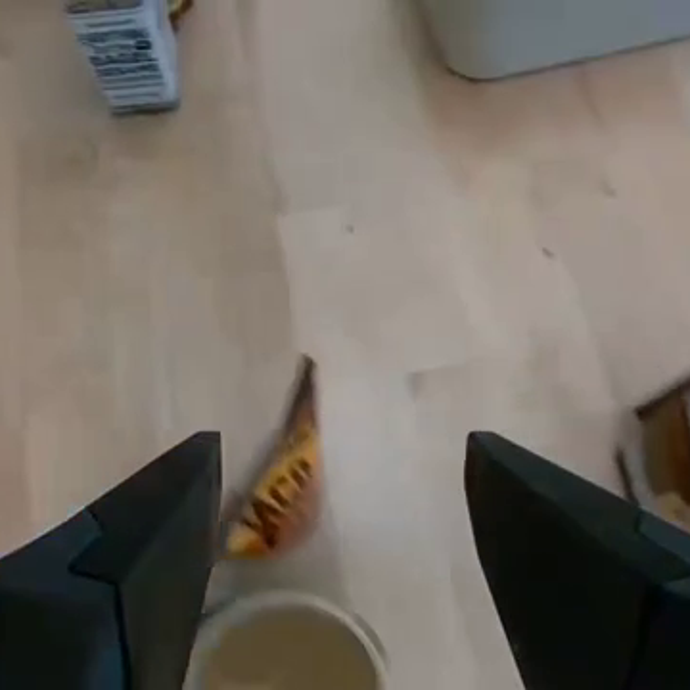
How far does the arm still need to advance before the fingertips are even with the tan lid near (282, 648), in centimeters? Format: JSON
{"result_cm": 3.4}
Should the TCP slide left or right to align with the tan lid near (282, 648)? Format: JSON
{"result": "left"}
